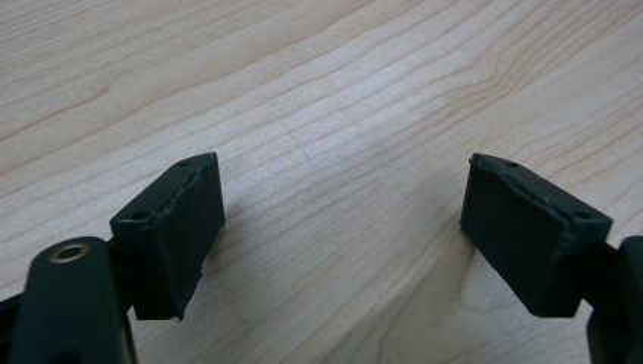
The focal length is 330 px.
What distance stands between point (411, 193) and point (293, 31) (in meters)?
0.08

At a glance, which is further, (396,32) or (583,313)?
(396,32)

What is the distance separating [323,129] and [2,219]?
106mm

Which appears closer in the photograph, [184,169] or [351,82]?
[184,169]

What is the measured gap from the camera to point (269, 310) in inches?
3.65

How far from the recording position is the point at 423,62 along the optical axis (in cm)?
13.3

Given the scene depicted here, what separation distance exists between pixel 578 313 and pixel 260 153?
0.11 metres

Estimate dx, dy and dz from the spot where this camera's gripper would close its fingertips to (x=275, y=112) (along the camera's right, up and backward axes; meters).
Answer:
(-0.022, 0.021, -0.013)

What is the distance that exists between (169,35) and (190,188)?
9.3 centimetres

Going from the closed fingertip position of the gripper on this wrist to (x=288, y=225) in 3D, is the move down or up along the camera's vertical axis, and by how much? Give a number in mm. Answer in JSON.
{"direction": "down", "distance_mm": 18}

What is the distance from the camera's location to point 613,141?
0.391 feet

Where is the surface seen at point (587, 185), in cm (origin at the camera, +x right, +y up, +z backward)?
(9.1, -0.1, -11.1)

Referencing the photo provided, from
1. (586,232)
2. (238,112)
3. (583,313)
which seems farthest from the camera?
(238,112)

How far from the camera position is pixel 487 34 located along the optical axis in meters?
0.14

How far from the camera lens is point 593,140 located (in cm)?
11.9

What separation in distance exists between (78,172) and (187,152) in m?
0.04

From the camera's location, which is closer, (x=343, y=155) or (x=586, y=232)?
(x=586, y=232)

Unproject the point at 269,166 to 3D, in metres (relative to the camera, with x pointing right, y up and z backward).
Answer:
(-0.018, 0.005, -0.112)

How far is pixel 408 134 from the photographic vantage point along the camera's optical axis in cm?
11.8

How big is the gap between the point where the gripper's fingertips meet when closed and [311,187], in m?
0.01

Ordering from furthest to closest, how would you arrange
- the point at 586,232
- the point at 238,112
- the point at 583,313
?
1. the point at 238,112
2. the point at 583,313
3. the point at 586,232

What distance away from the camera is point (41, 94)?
0.12 meters

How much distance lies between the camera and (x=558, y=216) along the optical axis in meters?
0.06

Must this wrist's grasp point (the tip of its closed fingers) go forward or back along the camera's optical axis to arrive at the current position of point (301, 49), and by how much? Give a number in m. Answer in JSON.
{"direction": "forward", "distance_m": 0.026}

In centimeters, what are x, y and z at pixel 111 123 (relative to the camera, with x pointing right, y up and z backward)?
(-7.5, 2.1, -11.7)

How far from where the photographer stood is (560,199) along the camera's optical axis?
68 millimetres

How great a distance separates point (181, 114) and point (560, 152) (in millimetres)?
137
